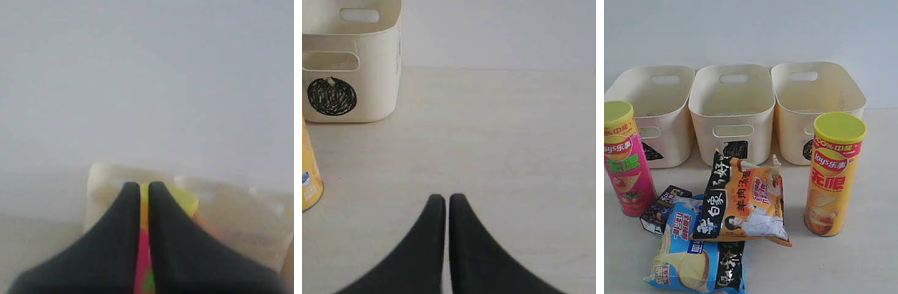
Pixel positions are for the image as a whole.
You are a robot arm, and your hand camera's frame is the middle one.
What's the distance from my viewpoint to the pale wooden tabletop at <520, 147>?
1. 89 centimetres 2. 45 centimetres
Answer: 2
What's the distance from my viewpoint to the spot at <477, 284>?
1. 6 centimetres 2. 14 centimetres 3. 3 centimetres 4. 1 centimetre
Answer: 1
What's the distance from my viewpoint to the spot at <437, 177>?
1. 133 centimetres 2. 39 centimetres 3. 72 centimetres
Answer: 2
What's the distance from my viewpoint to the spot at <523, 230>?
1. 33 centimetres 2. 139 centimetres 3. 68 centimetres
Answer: 1
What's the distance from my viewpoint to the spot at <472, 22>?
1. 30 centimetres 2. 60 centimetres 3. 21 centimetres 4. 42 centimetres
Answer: 2
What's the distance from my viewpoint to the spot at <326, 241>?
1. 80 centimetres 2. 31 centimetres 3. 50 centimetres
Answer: 2
